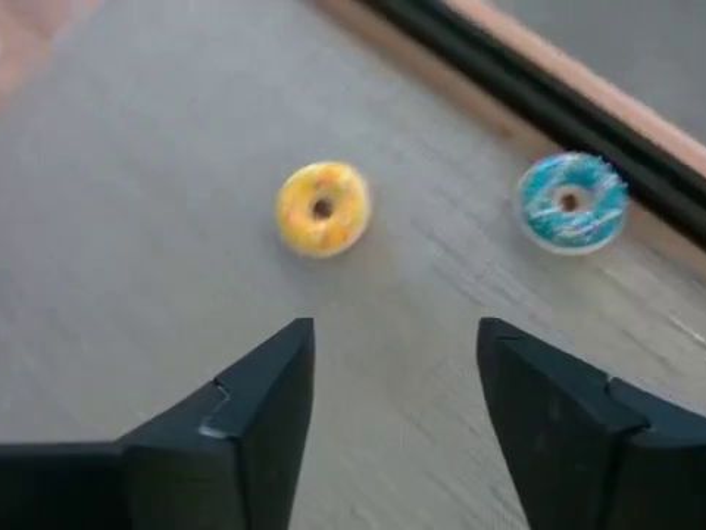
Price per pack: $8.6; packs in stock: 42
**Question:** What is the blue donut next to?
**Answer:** The blue donut is next to a black strip that runs along a brownish edge.

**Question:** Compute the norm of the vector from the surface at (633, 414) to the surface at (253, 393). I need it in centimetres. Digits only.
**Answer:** 5.2

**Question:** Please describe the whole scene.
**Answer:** The view looks down on a gray surface holding a yellow donut and a blue donut with light streaks. Two dark gripper jaws reach in from the bottom of the picture. A black strip with brownish edging runs diagonally across the upper right.

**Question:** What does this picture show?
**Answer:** Two toy-like donuts, one yellow and one blue, sit on a gray surface in front of the dark jaws of a gripper.

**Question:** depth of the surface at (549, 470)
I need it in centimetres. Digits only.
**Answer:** 7.6

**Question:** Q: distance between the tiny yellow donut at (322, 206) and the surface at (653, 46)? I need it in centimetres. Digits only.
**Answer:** 23.3

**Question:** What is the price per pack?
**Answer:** $8.6 per pack

